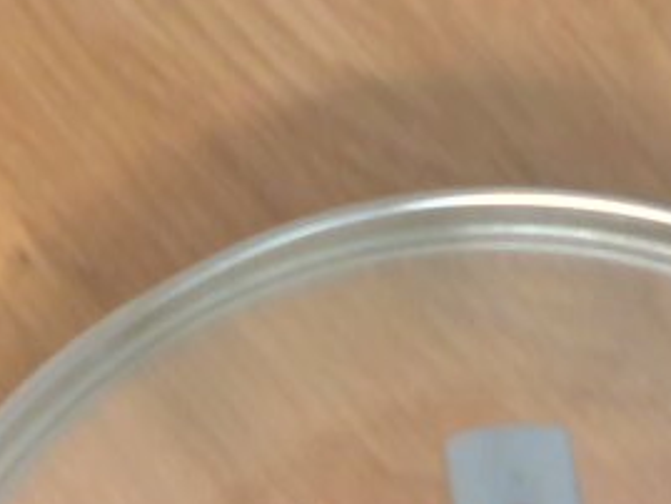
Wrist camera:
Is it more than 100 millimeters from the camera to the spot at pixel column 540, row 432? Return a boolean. True
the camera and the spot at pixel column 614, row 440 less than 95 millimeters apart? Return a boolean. False
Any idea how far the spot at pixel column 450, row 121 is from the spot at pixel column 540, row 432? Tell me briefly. About 41 millimeters, straight-line.
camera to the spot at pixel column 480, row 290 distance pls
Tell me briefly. About 191 millimeters from the camera.
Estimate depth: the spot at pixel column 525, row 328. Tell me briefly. Close to 191 millimeters.
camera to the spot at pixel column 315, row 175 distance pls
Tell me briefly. 190 millimeters, roughly.
